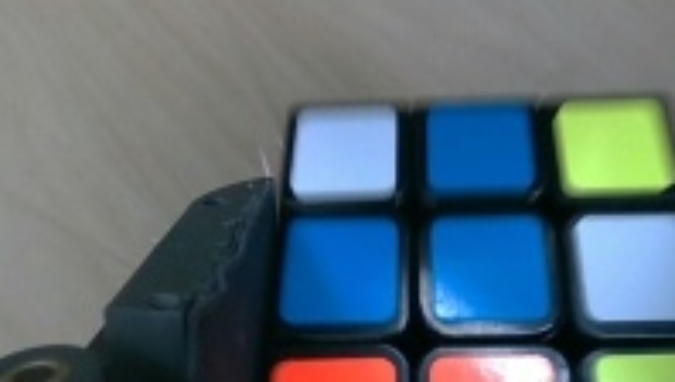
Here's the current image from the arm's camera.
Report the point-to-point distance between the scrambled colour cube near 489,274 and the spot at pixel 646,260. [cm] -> About 1.9 cm, straight-line.
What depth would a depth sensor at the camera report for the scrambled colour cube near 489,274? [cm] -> The camera is 8.8 cm from the scrambled colour cube near 489,274.
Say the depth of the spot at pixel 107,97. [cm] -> Its depth is about 19.7 cm.
